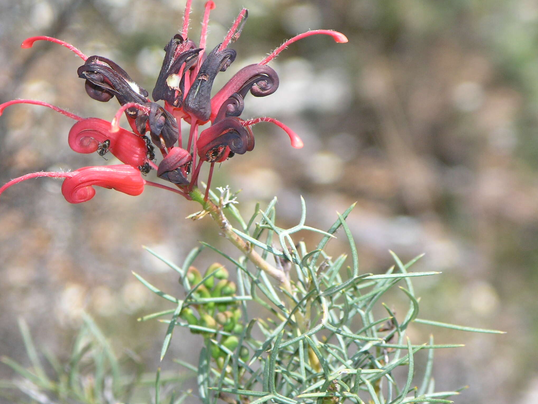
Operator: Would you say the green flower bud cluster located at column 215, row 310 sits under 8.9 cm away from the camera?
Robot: No.
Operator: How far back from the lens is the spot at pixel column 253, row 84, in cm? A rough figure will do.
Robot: The depth is 11 cm.
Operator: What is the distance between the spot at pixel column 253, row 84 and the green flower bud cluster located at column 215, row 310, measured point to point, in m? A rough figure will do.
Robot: 0.04 m or so.
